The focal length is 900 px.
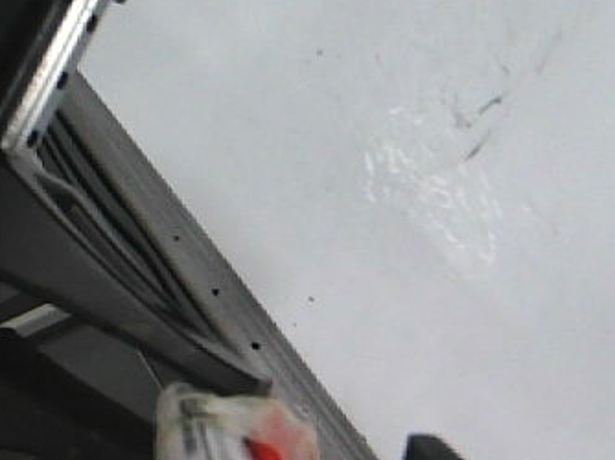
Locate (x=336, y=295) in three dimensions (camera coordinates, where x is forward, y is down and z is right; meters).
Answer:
(0.309, 0.022, 0.010)

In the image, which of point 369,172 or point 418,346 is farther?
point 369,172

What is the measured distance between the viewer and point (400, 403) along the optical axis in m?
0.29

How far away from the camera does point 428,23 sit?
309 mm

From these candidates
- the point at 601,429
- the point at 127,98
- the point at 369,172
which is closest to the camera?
the point at 601,429

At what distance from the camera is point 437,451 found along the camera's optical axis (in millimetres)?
107

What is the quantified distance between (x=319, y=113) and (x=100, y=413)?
177 mm

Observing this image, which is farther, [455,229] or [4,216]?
[455,229]

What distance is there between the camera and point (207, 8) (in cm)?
38.1

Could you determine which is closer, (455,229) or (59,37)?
(59,37)

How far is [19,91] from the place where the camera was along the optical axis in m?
0.19

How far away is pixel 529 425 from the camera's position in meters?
0.26

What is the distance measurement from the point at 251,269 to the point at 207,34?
4.23 inches

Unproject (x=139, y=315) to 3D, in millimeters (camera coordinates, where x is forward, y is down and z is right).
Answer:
(166, 16, -31)

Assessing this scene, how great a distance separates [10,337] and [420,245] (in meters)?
0.14

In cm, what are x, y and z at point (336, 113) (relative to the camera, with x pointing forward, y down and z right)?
(32.5, -4.2, 1.0)

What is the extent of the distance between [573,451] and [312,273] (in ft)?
0.35

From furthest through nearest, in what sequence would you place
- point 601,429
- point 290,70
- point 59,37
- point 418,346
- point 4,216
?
1. point 290,70
2. point 418,346
3. point 601,429
4. point 59,37
5. point 4,216

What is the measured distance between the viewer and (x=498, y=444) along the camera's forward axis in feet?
0.87

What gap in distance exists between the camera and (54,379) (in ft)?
0.59

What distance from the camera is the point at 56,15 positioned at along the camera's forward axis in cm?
19.7

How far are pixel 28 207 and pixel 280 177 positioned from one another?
17.1cm

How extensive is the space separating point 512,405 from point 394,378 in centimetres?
4.0
